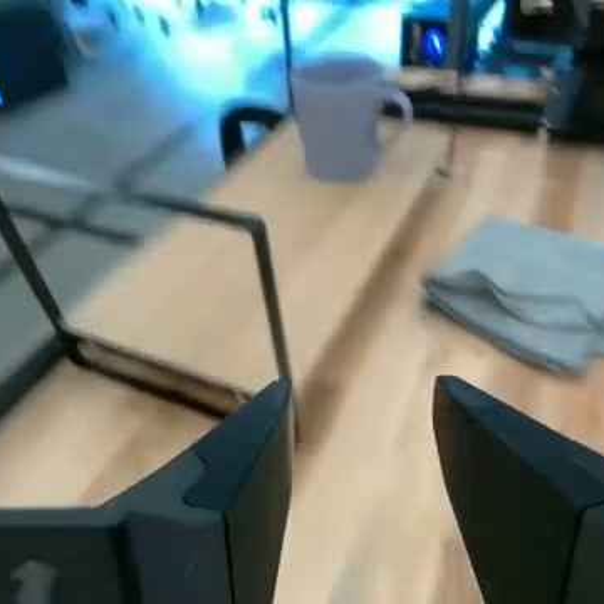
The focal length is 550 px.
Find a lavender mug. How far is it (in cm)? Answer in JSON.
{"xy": [351, 109], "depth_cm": 48.8}
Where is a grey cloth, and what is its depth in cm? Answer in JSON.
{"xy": [537, 287], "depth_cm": 45.1}
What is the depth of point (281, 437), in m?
0.085
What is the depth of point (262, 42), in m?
3.770
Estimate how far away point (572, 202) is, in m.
0.581
